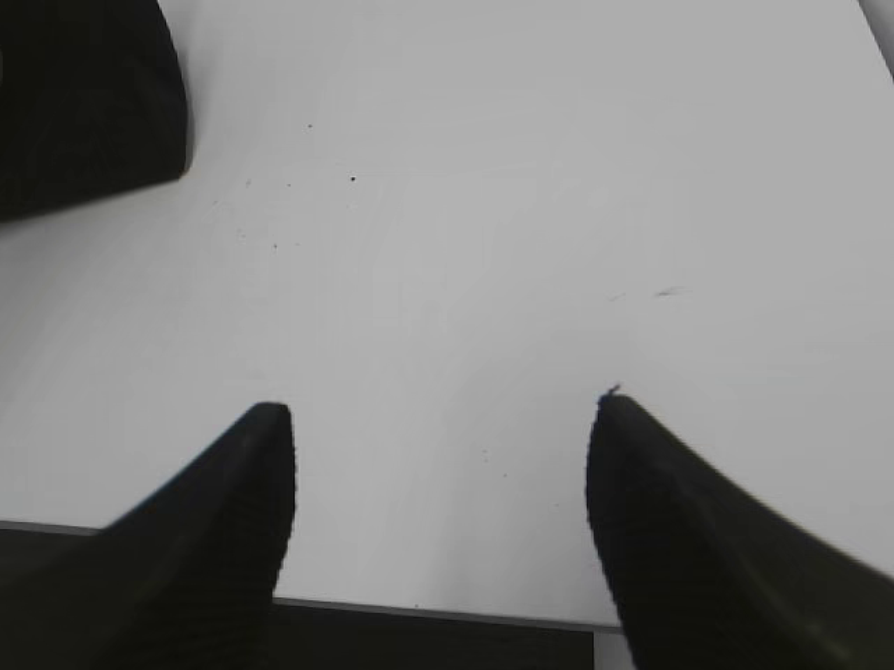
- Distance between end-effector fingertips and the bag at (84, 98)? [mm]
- 384 millimetres
